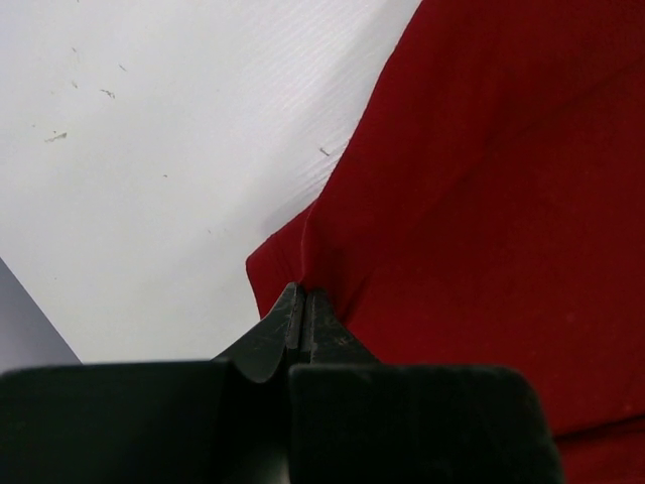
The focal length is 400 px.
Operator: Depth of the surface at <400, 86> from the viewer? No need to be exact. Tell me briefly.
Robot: Depth: 18 cm.
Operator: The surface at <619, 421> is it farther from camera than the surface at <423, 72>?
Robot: yep
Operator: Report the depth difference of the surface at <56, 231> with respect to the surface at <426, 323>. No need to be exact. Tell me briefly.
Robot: Around 6 cm, I think.
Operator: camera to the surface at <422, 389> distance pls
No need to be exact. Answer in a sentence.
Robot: It's 3 cm away.
